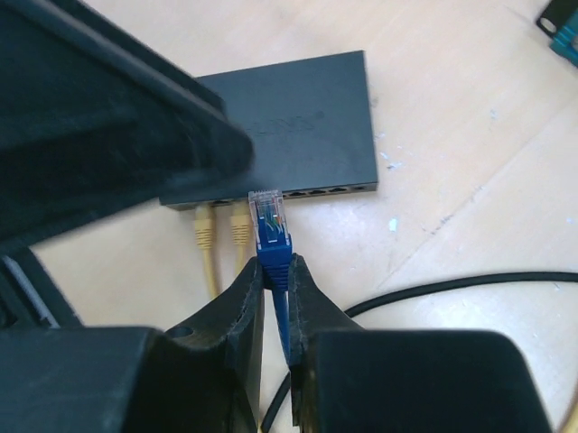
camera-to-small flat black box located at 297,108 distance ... 25 cm
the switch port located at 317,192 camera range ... 26 cm
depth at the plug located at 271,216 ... 13 cm
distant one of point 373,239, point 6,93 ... point 373,239
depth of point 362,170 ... 24 cm
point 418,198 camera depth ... 25 cm
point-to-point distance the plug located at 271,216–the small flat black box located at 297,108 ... 15 cm
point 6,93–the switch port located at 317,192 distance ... 20 cm
